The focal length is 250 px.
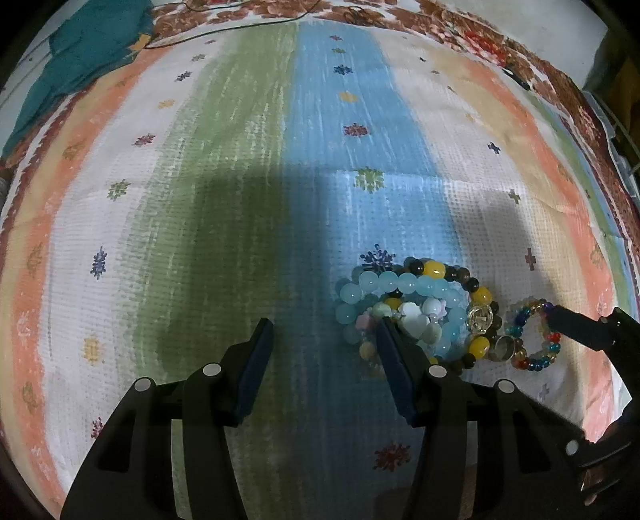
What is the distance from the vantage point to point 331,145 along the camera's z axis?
6.63 inches

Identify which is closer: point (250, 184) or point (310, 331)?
point (310, 331)

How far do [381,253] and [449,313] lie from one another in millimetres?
57

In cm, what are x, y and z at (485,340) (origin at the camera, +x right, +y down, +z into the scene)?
(10.2, 4.8, 12.6)

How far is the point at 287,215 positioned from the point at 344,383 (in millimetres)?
101

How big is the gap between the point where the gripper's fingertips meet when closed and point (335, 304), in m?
0.015

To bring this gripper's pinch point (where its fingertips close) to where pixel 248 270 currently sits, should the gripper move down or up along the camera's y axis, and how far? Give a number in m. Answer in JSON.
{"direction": "up", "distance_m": 0.031}

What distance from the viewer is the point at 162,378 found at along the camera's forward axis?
0.102m

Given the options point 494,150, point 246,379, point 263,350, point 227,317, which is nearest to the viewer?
point 246,379

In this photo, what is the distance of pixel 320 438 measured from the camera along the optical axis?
0.342ft

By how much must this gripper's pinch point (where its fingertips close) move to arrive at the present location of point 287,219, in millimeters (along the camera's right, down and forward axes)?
(-22, -62, 14)

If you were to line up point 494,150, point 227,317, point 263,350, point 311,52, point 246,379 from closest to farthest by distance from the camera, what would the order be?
point 246,379, point 263,350, point 227,317, point 494,150, point 311,52

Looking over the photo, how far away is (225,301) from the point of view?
4.85 inches

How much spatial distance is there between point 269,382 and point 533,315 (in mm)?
195

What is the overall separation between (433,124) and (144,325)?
0.279 meters

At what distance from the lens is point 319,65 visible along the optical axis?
21.4 cm

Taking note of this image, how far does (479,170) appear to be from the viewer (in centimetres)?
17.7

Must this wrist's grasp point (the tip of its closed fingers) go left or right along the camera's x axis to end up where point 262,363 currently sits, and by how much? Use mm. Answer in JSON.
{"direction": "left", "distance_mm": 26}

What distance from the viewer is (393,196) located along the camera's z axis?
157 mm

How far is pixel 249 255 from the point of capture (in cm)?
13.4

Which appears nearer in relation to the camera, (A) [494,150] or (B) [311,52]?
(A) [494,150]

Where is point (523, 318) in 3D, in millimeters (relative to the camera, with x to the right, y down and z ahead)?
(148, 40, 136)

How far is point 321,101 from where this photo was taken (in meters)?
0.188

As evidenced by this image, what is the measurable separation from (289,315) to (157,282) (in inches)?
3.22

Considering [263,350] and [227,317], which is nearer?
[263,350]

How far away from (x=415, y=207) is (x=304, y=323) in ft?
0.342

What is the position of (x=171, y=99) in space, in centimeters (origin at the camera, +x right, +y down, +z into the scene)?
(-16.0, -17.2, 17.6)
